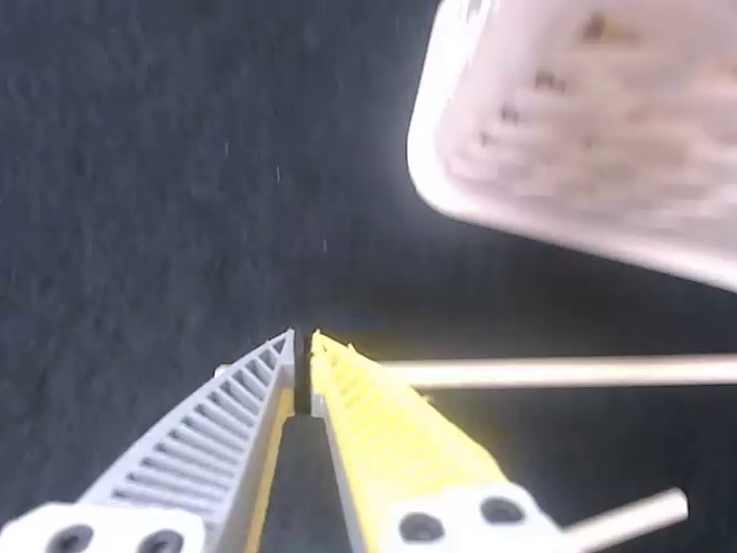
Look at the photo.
distance camera pixel column 460, row 360
I need it in centimeters.
roughly 16.2 centimetres
What is the depth value of the basket wall at pixel column 553, row 220, in centimeters?
roughly 16.3 centimetres
From the camera, how far is pixel column 196, row 135, in centimeters?
roughly 16.5 centimetres
the depth at pixel column 462, row 403, in centimeters?
roughly 16.1 centimetres
Can you estimate how far pixel column 665, row 327 is from pixel column 196, row 135, in centimeters?
roughly 16.0 centimetres
Now find how far pixel column 489, row 385 is from the basket wall at pixel column 553, row 220. I need it in centimeters.
roughly 5.5 centimetres
